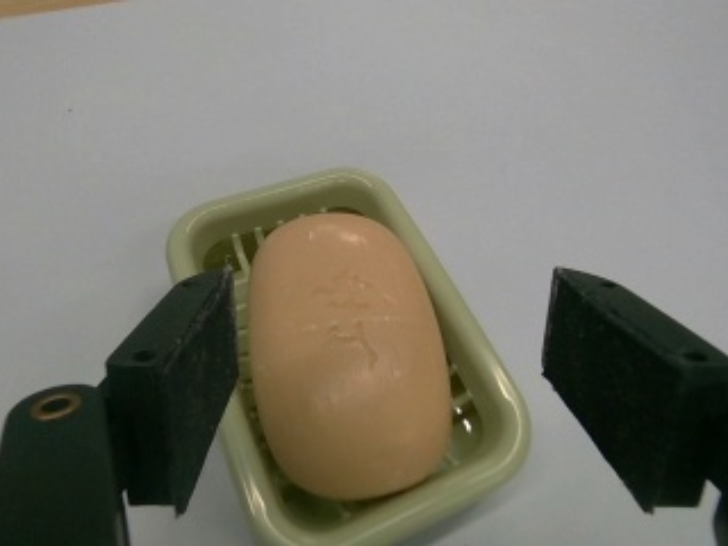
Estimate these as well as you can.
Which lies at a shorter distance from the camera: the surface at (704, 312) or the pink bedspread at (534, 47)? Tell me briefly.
I don't see any pink bedspread in this image.

Distance, the surface at (342, 358) to the surface at (32, 30)? Answer in a sentence.
The direct distance between the surface at (342, 358) and the surface at (32, 30) works out to 28 centimetres.

Where in the image do you see the soap dish, and how far from the camera (in centimeters)?
(492, 437), 15 centimetres

